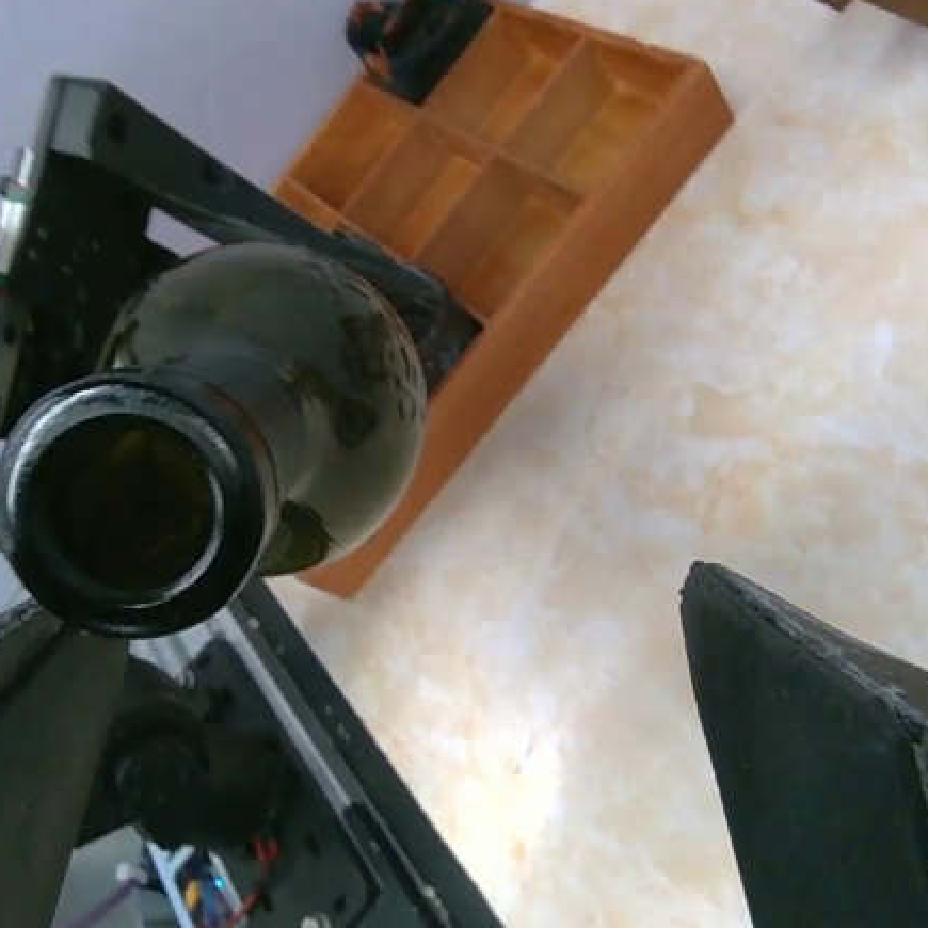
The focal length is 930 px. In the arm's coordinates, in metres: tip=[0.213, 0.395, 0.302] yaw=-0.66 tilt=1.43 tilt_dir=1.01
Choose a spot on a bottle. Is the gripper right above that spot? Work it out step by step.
Bottle: at (208, 466)
Where the gripper would land: (828, 822)
Offset right in the image ≈ 0.012 m, ignoring height (the point only appears left of the landing spot because of the viewpoint)
Offset up in the image ≈ -0.009 m, ignoring height (the point only appears above the landing spot because of the viewpoint)
Image right, in the arm's axes = (cos(yaw), sin(yaw)) = (cos(-0.66), sin(-0.66)) = (0.790, -0.613)
Image up, in the arm's axes = (-sin(yaw), cos(yaw)) = (0.613, 0.790)
Move = offset right × image right + offset up × image up = 0.012 × (0.790, -0.613) + (-0.009) × (0.613, 0.790) = (0.004, -0.014) m
Goal = tip + move = (0.213, 0.395) + (0.004, -0.014) = (0.217, 0.381) m
Distance to move = √(0.004² + (-0.014)²) = 0.015 m
Lined up (within 0.02 m)? 0.015 < 0.02, so yes
